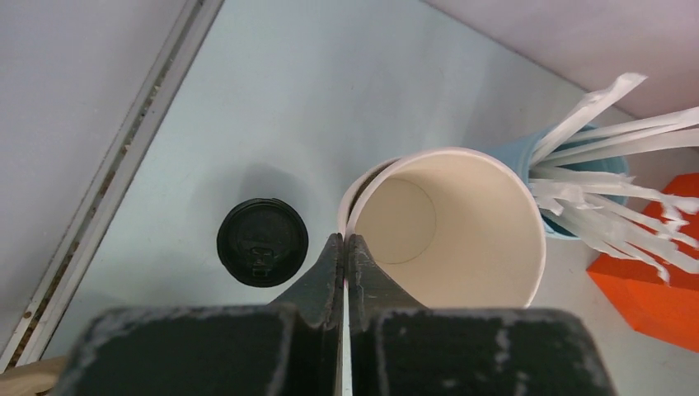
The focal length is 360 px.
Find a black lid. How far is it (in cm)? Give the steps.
Pixel: (263, 234)
Opposite edges: (217, 242), (307, 242)
Apparent size = 307 - 217 = 90 px
Real size ≈ 9.3 cm
Distance from the camera = focal length × real size / apparent size = 360 × 9.3 / 90 = 37.2 cm
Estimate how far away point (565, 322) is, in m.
0.03
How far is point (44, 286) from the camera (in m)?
0.41
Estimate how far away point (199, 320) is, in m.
0.03
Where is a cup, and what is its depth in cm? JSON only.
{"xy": [440, 209], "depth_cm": 22.2}
